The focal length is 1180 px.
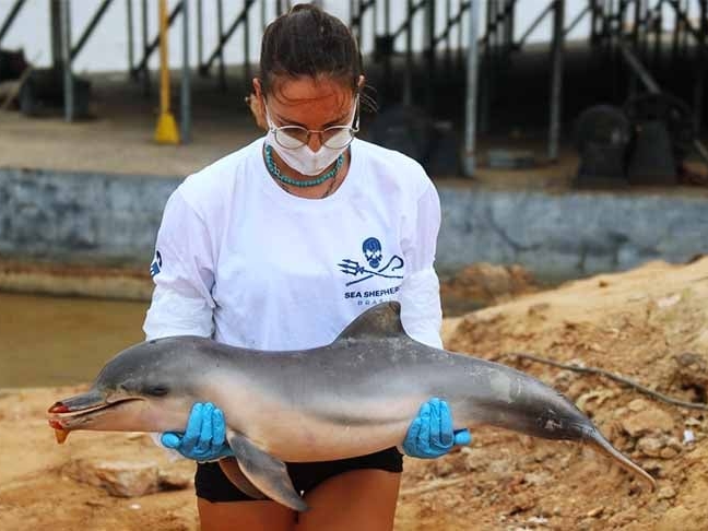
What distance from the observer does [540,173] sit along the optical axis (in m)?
14.6

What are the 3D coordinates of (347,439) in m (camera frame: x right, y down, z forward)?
(-0.02, 0.47, 3.21)

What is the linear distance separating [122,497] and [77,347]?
21.1 feet

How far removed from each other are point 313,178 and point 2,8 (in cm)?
2772

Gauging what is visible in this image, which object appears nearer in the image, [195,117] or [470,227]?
[470,227]

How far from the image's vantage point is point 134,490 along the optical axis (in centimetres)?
553

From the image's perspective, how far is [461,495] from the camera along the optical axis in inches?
217

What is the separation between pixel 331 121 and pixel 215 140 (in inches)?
554

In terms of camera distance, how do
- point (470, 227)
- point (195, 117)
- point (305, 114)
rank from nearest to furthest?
point (305, 114), point (470, 227), point (195, 117)

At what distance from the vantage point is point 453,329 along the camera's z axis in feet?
24.2

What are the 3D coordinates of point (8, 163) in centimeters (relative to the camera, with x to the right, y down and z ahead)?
(-424, -125, 1447)

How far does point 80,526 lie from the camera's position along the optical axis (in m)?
5.19

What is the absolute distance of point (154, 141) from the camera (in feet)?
54.7

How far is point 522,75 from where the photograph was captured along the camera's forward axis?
2514cm

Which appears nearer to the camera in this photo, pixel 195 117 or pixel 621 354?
pixel 621 354

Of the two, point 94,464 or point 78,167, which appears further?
point 78,167

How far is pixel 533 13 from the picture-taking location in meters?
35.8

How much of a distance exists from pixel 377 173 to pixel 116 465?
2917 mm

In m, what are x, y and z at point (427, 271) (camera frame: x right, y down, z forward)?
(0.21, 0.02, 3.42)

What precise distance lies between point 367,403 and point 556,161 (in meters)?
12.6

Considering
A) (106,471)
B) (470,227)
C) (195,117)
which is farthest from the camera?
(195,117)

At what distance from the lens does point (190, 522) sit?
17.2ft

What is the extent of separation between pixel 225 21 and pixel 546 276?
21855 mm
